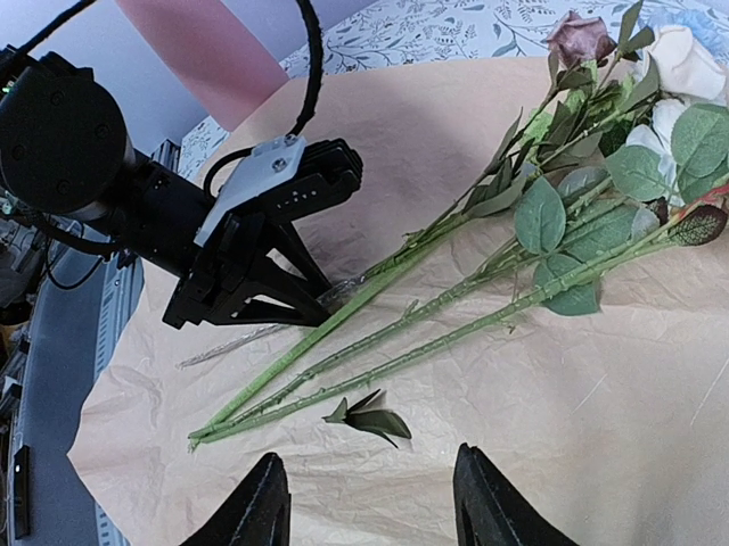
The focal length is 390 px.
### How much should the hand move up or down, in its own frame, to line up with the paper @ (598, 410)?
4.6 cm down

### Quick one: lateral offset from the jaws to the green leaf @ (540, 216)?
9.7 cm right

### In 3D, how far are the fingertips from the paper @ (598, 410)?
13.7 cm

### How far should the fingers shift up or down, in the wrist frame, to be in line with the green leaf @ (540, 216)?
2.9 cm up

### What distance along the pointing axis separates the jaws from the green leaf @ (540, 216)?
13.4 cm

